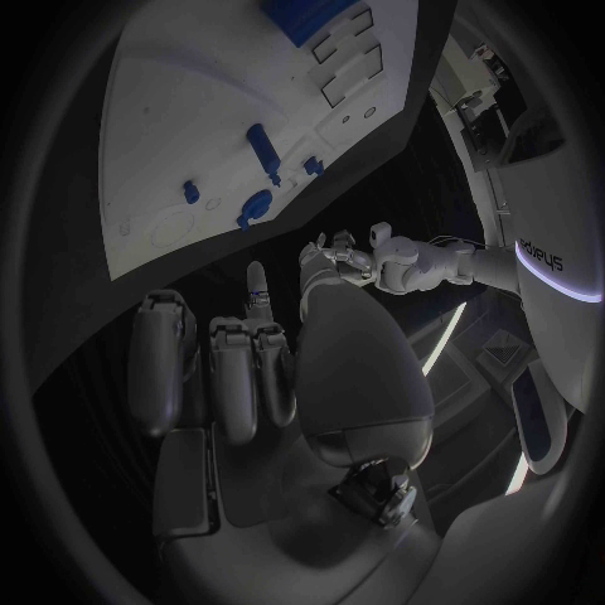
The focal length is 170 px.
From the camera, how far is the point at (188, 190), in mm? The distance from the camera to the point at (188, 190) is 119 millimeters.
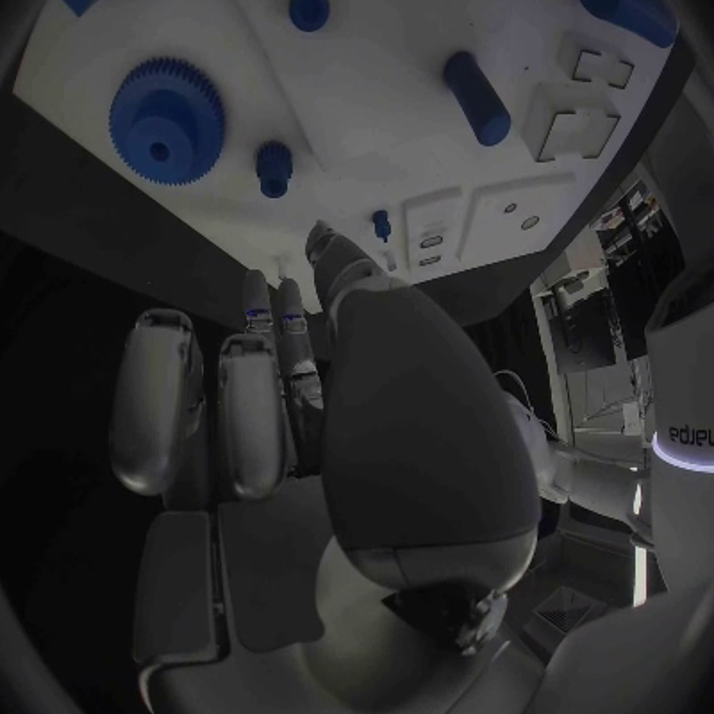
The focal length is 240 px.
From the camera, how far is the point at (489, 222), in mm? The distance from the camera to the point at (489, 222) is 206 millimeters.
